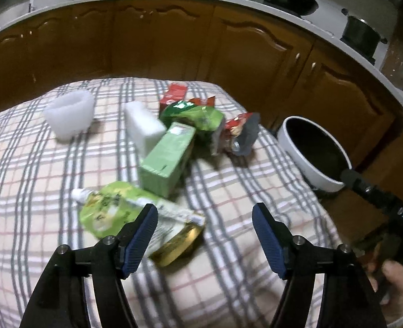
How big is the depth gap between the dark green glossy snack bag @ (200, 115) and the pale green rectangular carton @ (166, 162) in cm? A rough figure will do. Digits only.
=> 3
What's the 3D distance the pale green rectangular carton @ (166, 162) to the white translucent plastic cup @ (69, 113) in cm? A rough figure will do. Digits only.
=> 16
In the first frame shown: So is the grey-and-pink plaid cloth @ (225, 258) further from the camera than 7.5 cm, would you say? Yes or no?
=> Yes.
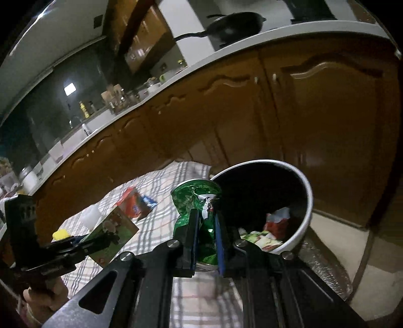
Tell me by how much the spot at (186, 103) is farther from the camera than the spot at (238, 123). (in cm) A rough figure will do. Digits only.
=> 18
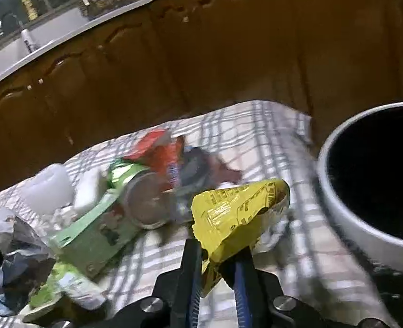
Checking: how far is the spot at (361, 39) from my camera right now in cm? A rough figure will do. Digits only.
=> 55
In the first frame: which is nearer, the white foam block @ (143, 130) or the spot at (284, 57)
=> white foam block @ (143, 130)
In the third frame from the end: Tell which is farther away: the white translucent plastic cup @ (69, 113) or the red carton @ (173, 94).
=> red carton
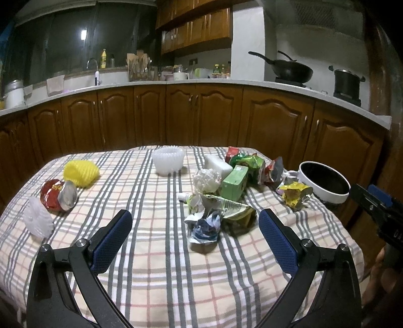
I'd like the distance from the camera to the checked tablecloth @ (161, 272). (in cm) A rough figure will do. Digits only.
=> 16
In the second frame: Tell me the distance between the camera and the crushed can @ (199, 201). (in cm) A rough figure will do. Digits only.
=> 13
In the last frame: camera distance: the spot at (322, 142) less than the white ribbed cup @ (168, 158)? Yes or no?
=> No.
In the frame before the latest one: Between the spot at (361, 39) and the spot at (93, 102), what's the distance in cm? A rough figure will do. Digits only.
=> 129
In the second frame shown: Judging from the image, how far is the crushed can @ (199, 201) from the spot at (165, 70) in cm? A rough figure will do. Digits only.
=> 207
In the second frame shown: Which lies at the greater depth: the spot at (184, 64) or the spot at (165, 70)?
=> spot at (165, 70)
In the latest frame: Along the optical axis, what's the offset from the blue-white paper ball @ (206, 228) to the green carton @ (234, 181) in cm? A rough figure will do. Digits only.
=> 8
